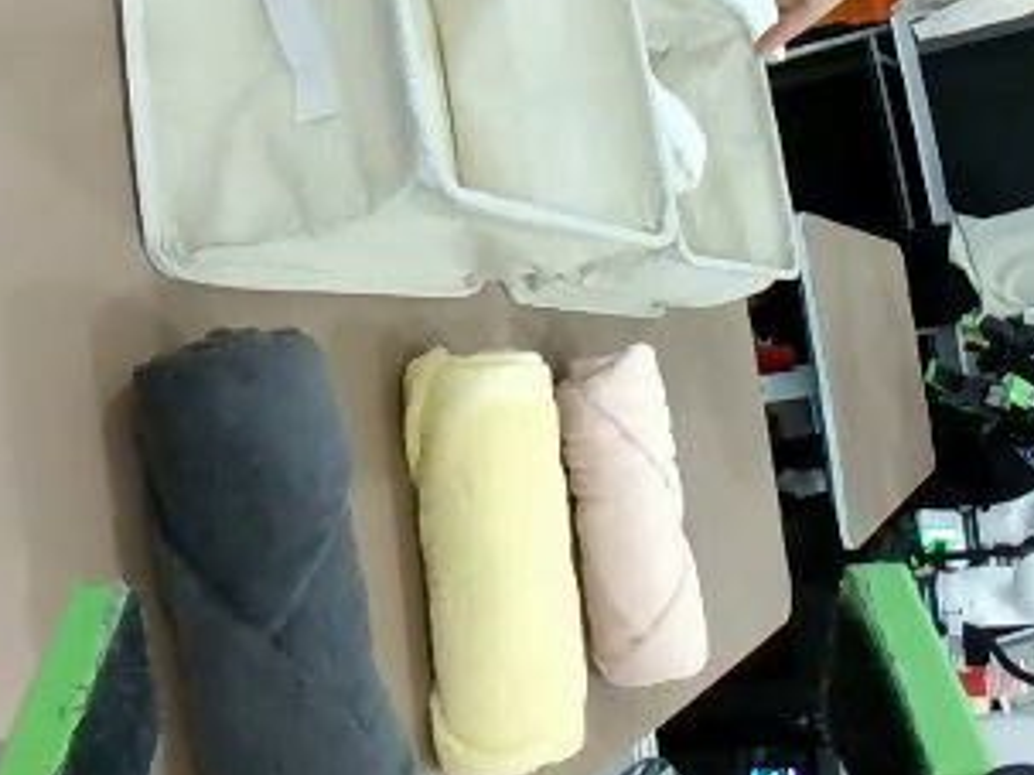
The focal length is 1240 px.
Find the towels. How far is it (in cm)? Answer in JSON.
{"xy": [278, 602], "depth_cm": 42.0}
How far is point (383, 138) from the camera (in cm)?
44.4
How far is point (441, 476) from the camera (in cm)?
59.8
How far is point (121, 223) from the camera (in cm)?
47.4
